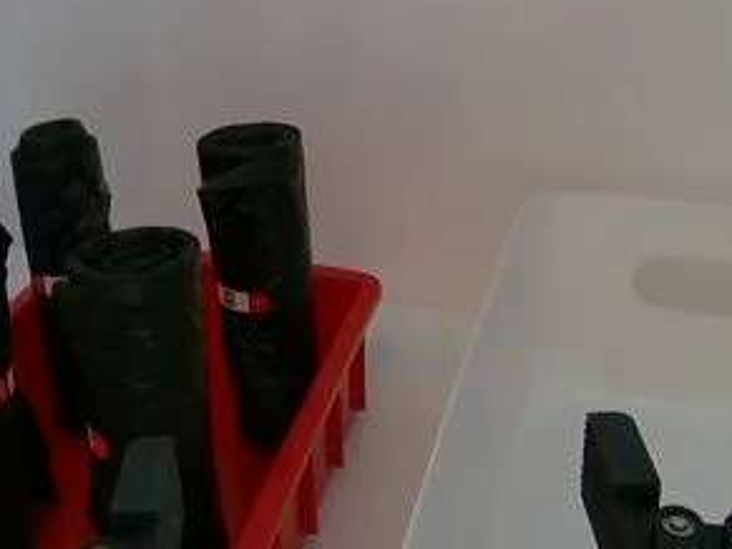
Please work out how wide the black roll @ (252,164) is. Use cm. about 4.1 centimetres
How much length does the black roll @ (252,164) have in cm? about 15.8 centimetres
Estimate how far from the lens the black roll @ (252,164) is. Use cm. about 42.7 centimetres
